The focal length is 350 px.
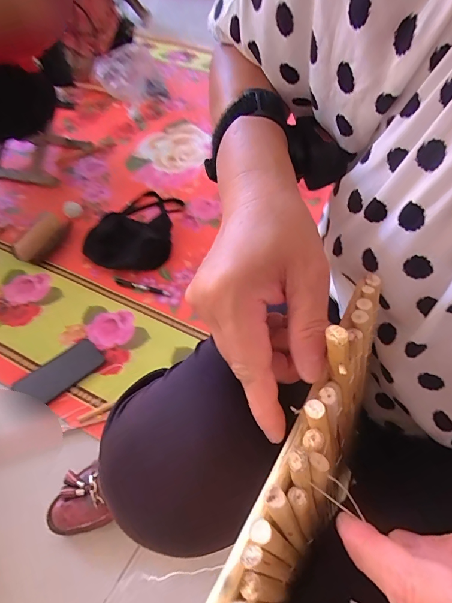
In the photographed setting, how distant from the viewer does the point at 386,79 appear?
0.18 metres

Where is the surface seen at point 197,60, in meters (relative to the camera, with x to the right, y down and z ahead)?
(-0.127, -1.074, 1.561)

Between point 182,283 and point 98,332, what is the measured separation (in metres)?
0.23

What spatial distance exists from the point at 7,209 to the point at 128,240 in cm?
36.8

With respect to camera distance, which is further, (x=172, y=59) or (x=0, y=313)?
(x=172, y=59)

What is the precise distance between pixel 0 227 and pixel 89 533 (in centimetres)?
77.7

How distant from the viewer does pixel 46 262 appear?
0.87 metres

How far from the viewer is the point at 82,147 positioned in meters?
1.15

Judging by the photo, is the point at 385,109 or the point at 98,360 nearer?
the point at 385,109

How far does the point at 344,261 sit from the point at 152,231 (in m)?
0.67

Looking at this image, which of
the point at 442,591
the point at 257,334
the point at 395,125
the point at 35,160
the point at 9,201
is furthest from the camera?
the point at 35,160

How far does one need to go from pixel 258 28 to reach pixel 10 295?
77.3cm

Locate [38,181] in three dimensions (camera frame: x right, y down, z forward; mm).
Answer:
(-553, -353, 1036)

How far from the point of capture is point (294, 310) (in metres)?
0.18

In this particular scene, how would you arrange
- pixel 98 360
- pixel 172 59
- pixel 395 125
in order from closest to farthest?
pixel 395 125 < pixel 98 360 < pixel 172 59

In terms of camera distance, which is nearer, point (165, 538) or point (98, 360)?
point (165, 538)

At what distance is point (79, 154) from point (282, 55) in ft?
3.53

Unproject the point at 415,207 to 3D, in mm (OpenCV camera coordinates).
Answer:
(103, -51, 190)

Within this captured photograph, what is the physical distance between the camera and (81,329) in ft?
2.48

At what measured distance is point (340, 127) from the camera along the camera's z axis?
23.8 cm

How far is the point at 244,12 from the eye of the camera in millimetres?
246

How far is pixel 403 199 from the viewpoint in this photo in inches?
8.01

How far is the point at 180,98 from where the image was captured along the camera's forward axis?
1382mm
